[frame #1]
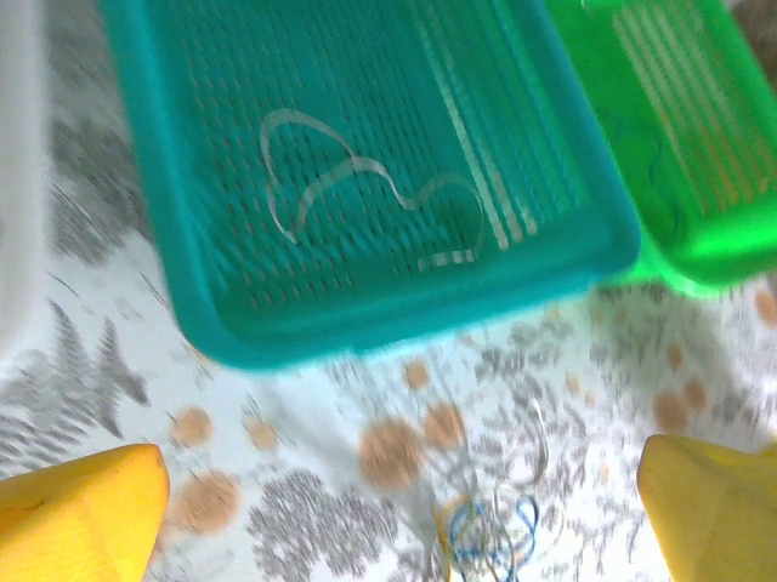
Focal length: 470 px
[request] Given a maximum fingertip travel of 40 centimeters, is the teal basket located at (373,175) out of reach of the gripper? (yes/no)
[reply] No
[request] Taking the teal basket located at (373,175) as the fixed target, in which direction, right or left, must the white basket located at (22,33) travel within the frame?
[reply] Right
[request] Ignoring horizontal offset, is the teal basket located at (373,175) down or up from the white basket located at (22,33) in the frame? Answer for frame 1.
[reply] Down
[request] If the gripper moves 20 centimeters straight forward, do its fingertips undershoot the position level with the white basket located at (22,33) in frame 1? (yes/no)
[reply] Yes
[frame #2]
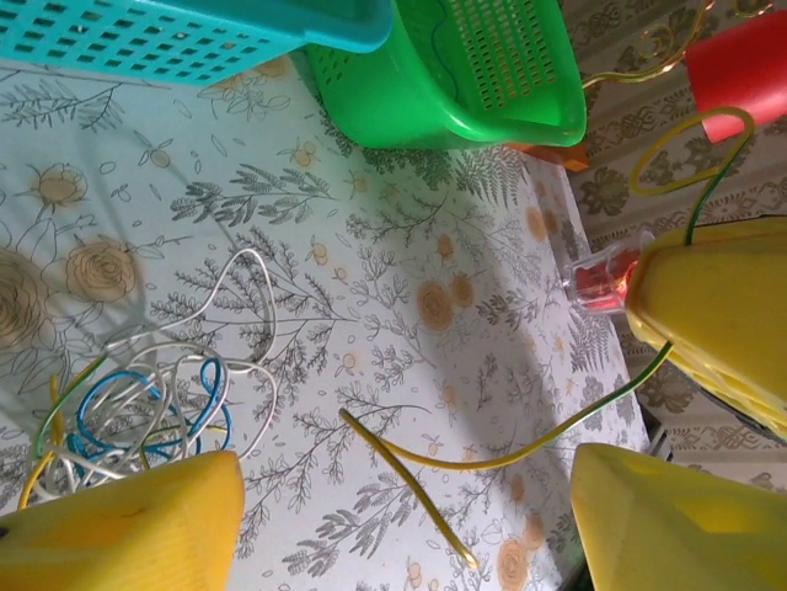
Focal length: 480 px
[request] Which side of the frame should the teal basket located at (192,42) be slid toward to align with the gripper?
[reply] Right
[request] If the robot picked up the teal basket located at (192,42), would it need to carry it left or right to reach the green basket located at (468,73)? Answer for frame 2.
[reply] Right
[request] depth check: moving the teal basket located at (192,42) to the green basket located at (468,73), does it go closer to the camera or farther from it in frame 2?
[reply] Farther
